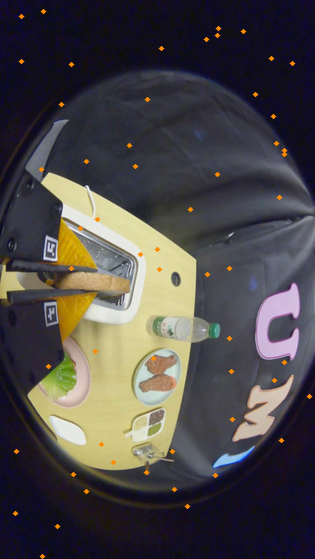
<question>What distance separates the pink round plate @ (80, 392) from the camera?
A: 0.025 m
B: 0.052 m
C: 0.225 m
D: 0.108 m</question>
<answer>C</answer>
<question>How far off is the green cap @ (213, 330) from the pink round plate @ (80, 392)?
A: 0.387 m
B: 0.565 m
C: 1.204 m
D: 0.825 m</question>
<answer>A</answer>
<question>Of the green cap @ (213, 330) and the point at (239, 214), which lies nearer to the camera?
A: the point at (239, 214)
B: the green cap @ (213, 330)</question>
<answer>B</answer>
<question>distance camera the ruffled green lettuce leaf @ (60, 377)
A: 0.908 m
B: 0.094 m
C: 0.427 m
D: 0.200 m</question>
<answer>D</answer>
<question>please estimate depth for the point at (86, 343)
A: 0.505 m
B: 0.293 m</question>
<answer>B</answer>
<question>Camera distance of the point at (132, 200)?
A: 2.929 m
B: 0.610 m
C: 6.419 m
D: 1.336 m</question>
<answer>B</answer>
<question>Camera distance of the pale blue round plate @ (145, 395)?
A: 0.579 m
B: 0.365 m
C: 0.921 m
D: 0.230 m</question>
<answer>B</answer>
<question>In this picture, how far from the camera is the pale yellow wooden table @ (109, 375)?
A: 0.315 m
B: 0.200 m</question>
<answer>A</answer>
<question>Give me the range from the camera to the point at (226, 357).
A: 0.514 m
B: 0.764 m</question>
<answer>A</answer>
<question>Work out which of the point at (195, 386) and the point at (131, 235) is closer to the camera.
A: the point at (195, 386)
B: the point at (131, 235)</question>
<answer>B</answer>
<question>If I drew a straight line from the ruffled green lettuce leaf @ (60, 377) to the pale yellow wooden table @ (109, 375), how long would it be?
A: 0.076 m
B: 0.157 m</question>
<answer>B</answer>
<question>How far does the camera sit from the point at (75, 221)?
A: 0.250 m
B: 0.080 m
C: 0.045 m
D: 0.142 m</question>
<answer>D</answer>
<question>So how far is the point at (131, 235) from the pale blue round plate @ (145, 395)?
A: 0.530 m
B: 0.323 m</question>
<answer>A</answer>
